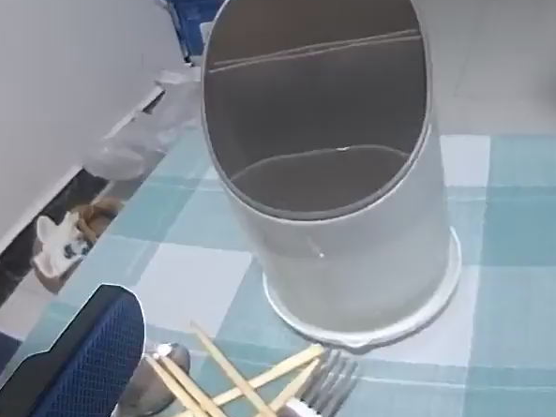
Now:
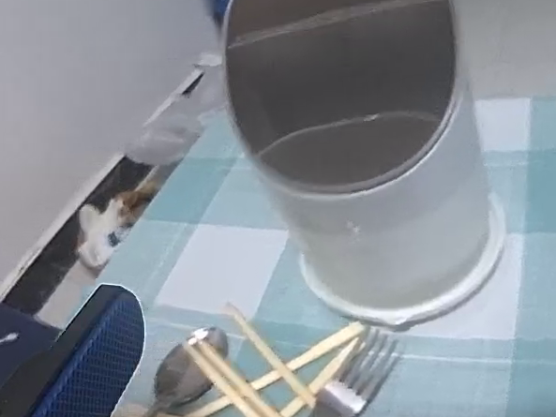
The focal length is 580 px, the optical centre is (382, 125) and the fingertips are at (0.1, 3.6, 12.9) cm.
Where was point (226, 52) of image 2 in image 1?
[204, 77]
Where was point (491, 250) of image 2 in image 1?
[449, 280]
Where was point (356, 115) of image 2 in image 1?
[328, 146]
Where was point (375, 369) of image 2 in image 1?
[334, 390]
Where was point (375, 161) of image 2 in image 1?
[344, 190]
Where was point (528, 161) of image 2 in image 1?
[487, 196]
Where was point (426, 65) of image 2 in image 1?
[397, 100]
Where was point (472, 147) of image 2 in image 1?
[436, 181]
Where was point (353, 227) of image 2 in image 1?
[319, 252]
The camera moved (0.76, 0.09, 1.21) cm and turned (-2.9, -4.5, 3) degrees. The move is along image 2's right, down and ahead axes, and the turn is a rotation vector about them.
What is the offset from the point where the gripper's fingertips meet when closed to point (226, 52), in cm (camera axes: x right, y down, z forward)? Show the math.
Match in image 1: (204, 77)
Lens distortion: small
Corrected for the turn = (204, 77) rotated by (2.9, 4.5, -3) degrees = (249, 57)
Shift in x = 249 - 226 = 23 px
Pixels from centre = 249 - 382 = -133 px
Depth = (focal length × move right - pixels from centre × move ahead) / shift = (580 × 0.76 - (-133) × 1.21) / 23 = (440.8 - (-160.93)) / 23 = 601.73 / 23 = 26.2 cm
Right of the camera ≈ -7.3 cm
Down from the camera ≈ -3.4 cm
From the fingertips = (right, down, depth) - fingertips = (-7.3, -3.4, 26.2) - (0.1, 3.6, 12.9) = (-7.4, -7.0, 13.3) cm
If I closed now, would that point be between the fingertips? no
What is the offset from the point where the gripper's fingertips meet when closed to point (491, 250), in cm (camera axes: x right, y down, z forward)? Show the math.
Match in image 1: (449, 280)
Lens distortion: too large to triangulate
Estimated depth ≈ 30.4 cm
Right of the camera ≈ 5.9 cm
Down from the camera ≈ 6.7 cm
From the fingertips = (right, down, depth) - fingertips = (5.9, 6.7, 30.4) - (0.1, 3.6, 12.9) = (5.8, 3.1, 17.5) cm
If I closed now, would that point be between the fingertips? no
